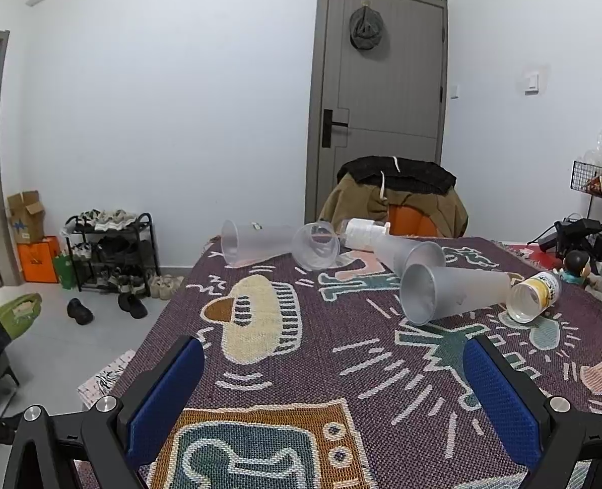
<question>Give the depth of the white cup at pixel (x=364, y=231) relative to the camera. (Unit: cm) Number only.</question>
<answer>62.7</answer>
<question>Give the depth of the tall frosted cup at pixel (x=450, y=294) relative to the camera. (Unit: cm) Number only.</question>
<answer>36.3</answer>
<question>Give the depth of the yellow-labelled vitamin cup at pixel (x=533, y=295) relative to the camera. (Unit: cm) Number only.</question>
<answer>35.3</answer>
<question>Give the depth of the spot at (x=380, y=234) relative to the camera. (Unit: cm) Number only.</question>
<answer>61.6</answer>
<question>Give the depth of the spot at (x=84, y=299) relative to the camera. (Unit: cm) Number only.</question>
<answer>169.3</answer>
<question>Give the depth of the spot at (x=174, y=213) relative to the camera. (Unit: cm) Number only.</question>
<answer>188.3</answer>
